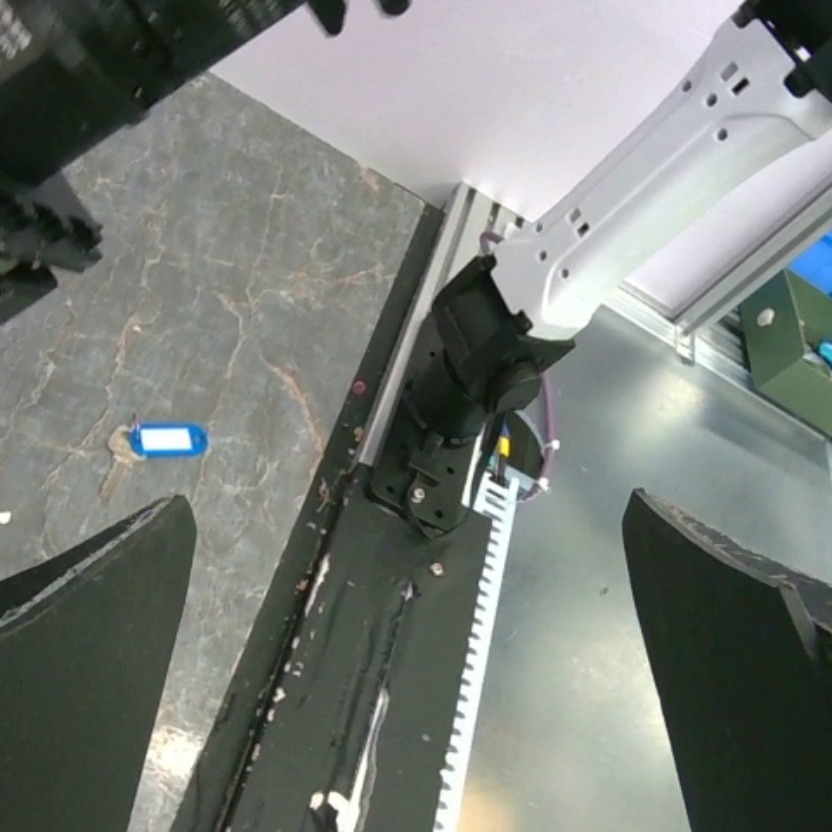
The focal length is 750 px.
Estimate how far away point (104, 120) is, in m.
0.204
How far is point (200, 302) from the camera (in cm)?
54.7
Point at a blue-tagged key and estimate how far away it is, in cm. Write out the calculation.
Position in the image: (158, 437)
Endpoints: (129, 436), (206, 443)
Apparent size = sqrt((206 - 129)^2 + (443 - 436)^2) = 77 px
Actual size: about 4.8 cm
Distance from the camera = focal length * actual size / apparent size = 750 * 4.8 / 77 = 46.8 cm
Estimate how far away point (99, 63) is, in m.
0.191
